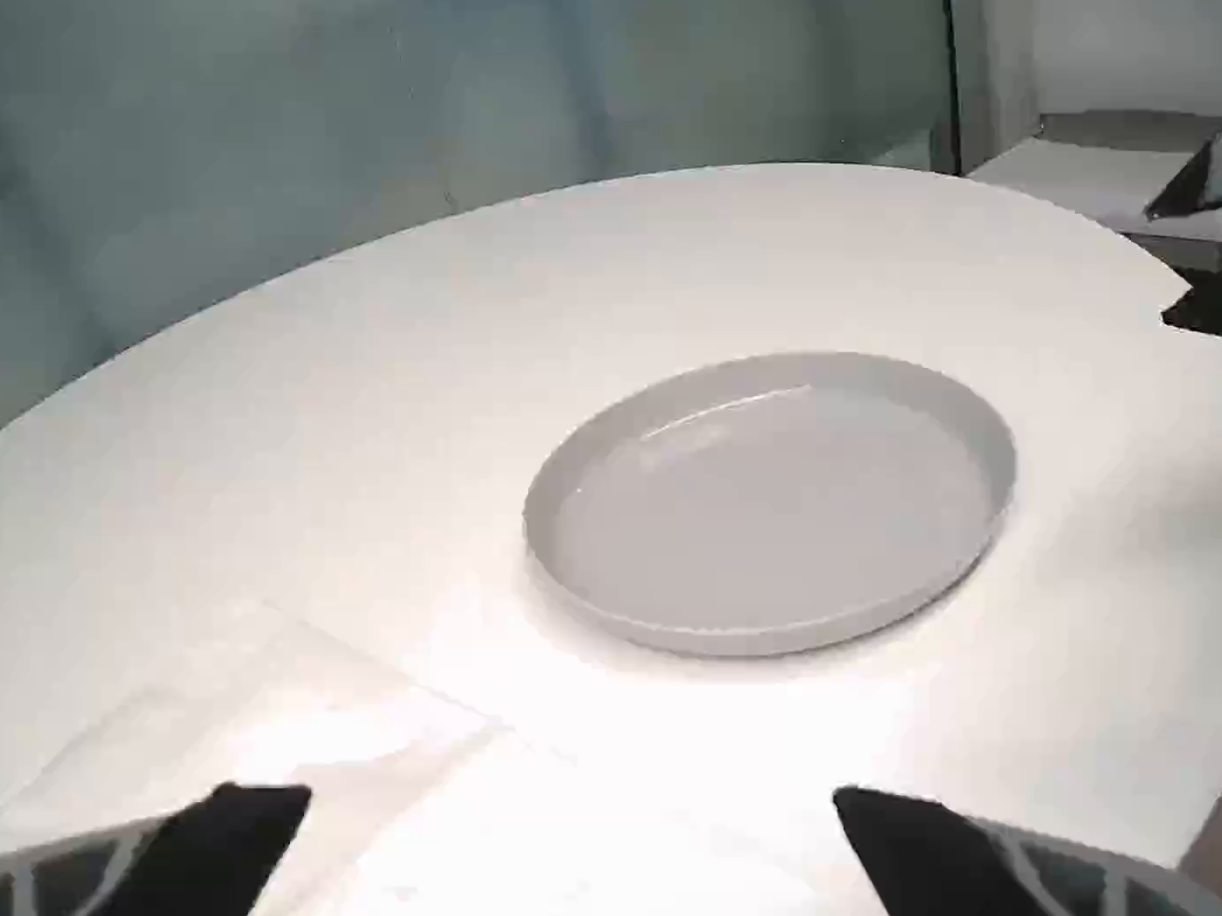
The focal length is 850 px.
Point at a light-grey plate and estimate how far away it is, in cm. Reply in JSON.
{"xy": [759, 503], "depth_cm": 33.4}
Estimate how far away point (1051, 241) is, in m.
0.46
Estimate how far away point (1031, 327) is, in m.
0.39
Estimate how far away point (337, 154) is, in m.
0.96
